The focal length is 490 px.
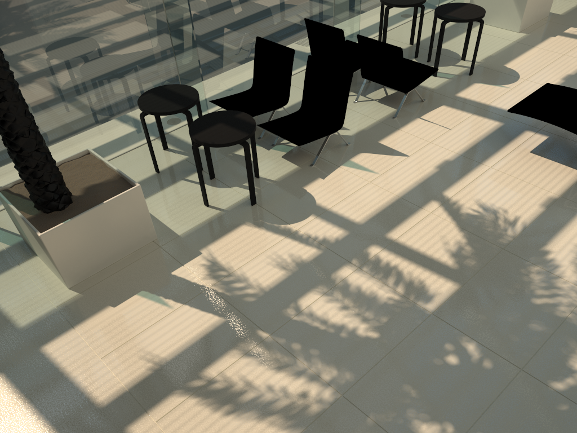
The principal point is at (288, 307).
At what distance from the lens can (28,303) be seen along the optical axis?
4.51 m

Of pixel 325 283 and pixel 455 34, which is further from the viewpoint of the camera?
pixel 455 34

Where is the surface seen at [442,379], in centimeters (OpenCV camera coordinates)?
(117, 54, 375)

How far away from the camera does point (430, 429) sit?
3.48 metres

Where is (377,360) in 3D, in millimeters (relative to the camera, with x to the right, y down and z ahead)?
(708, 416, 3893)

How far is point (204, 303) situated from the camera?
441cm

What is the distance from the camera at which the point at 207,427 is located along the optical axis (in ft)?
11.7

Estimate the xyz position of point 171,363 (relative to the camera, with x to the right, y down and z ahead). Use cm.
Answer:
(-95, 45, 398)

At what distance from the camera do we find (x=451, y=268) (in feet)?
14.9

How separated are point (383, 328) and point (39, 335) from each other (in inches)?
116

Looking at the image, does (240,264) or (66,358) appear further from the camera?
(240,264)

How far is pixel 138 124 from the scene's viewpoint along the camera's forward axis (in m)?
6.12

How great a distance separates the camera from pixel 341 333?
4092 mm

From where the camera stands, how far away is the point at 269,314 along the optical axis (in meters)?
4.27

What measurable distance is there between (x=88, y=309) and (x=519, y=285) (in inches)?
152

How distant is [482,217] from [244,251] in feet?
8.01

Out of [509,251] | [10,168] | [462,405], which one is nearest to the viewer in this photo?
[462,405]

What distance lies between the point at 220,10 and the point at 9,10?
2.47m

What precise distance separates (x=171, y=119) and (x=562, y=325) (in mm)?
5158

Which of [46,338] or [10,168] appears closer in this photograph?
[46,338]

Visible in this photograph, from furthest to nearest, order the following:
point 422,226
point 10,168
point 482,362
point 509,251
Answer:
point 10,168
point 422,226
point 509,251
point 482,362

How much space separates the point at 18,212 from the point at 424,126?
4781 mm

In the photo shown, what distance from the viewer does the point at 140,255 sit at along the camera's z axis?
16.0 feet
